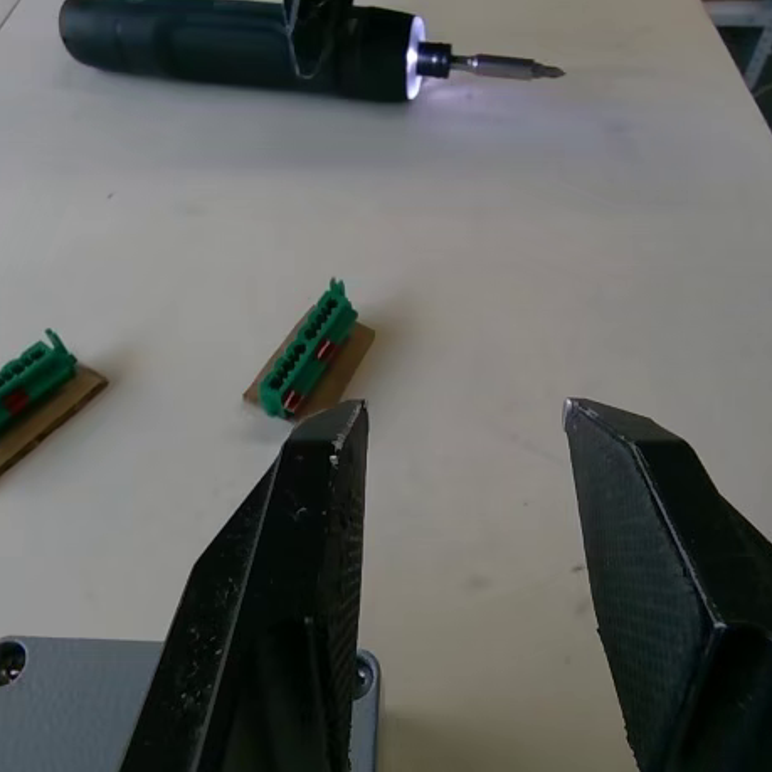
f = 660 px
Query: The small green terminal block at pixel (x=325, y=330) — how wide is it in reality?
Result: Roughly 13 mm.
